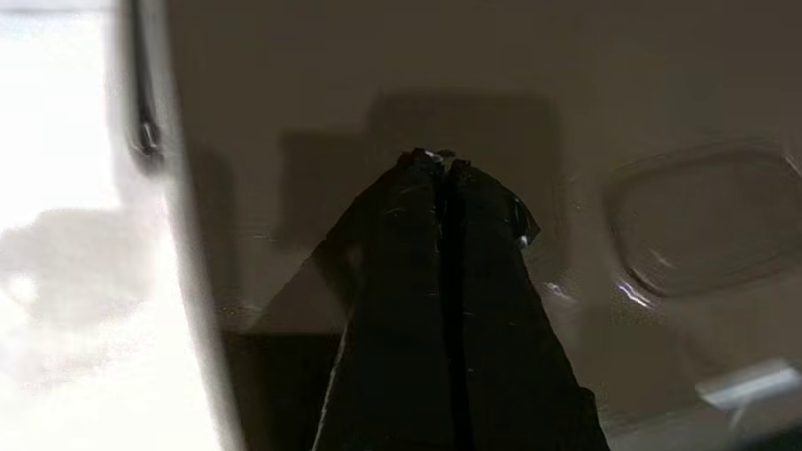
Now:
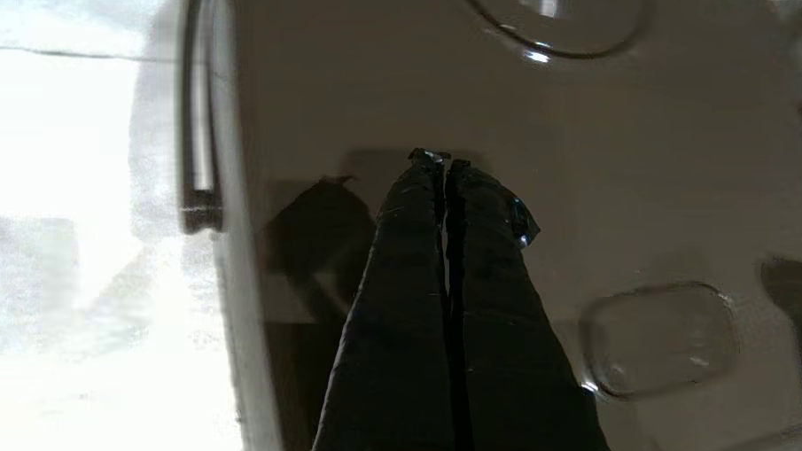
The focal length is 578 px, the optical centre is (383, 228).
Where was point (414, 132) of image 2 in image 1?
[373, 36]
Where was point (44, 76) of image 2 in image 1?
[12, 35]
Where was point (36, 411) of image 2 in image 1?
[35, 379]
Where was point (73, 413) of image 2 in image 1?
[73, 378]
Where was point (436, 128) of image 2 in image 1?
[399, 29]
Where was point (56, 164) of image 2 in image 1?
[33, 126]
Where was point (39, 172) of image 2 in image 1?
[16, 135]
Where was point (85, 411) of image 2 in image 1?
[84, 376]
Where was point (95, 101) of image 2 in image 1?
[67, 57]
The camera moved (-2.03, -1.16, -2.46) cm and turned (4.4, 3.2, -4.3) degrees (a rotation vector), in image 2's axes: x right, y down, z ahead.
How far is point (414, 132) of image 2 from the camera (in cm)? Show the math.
In image 1: (373, 36)
Lens distortion: small
With the camera's turn undone = (373, 36) rotated by (-4.4, -3.2, 4.3) degrees = (354, 82)
Disparity in x = 354 - 414 = -60 px
Pixels from centre = 354 - 383 = -29 px
Depth = (focal length · move right - pixels from centre · move ahead) / disparity = (578 · (-2.03) - (-29) · (-2.46)) / (-60) = (-1173.34 - 71.34) / (-60) = -1244.68 / (-60) = 20.7 cm
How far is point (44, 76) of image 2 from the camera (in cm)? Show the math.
In image 1: (12, 35)
Lens distortion: small
With the camera's turn undone = (12, 35) rotated by (-4.4, -3.2, 4.3) degrees = (-11, 48)
Disparity in x = -11 - 44 = -55 px
Pixels from centre = -11 - 383 = -394 px
Depth = (focal length · move right - pixels from centre · move ahead) / disparity = (578 · (-2.03) - (-394) · (-2.46)) / (-55) = (-1173.34 - 969.24) / (-55) = -2142.58 / (-55) = 39.0 cm
